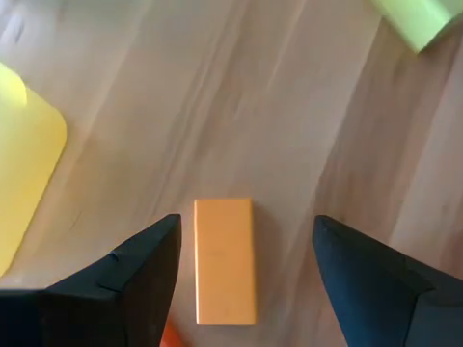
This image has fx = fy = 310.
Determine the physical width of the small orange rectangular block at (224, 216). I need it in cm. 2.7
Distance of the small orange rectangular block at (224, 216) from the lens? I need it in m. 0.145
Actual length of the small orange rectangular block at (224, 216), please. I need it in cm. 5.6
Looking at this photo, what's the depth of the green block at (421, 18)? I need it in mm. 154
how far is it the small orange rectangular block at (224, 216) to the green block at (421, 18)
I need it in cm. 13.8
